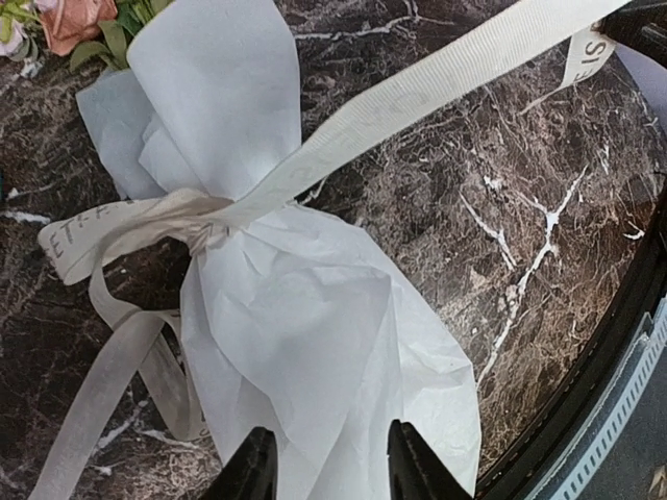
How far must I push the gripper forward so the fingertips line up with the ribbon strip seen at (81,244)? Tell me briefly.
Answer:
The ribbon strip seen at (81,244): 0.047 m.
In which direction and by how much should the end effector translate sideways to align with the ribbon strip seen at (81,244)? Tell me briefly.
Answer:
Probably 0.099 m left.
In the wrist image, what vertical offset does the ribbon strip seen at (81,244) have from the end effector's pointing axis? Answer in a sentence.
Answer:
That's 0.041 m up, gripper frame.
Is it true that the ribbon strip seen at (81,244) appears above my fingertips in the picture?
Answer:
Yes.
